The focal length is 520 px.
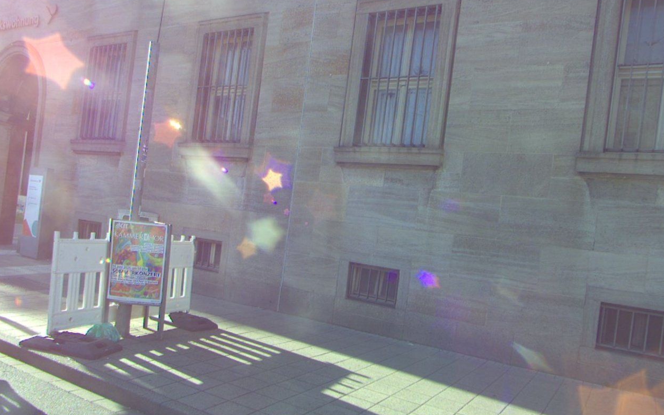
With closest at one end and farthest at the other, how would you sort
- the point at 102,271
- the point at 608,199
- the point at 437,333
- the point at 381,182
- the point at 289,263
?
1. the point at 102,271
2. the point at 608,199
3. the point at 437,333
4. the point at 381,182
5. the point at 289,263

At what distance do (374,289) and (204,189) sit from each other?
144 inches

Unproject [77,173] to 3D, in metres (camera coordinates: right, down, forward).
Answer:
(-5.52, -0.70, 11.34)

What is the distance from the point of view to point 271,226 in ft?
28.0

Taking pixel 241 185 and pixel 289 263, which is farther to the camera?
pixel 241 185

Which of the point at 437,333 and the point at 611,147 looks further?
the point at 437,333

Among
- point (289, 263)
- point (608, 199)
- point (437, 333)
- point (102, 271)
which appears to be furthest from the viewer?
point (289, 263)

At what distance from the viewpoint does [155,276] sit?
574 cm

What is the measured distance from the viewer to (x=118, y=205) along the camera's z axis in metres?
10.6

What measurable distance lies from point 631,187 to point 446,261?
2298 mm

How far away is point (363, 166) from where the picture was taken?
7707 mm

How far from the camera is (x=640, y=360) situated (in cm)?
576

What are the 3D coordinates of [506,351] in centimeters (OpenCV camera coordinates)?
(217, 173, 646)

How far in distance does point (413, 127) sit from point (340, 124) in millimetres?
1218

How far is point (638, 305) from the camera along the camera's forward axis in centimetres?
583

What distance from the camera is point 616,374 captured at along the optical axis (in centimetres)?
586

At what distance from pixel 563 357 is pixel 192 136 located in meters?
6.95

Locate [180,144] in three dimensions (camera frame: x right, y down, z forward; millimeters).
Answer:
(-2786, -1092, 9636)

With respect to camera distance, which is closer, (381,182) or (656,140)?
(656,140)

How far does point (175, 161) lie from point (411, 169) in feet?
15.5

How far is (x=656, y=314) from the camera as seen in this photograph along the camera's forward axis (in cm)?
587

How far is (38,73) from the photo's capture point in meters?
12.4

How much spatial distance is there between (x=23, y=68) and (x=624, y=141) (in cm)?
1403
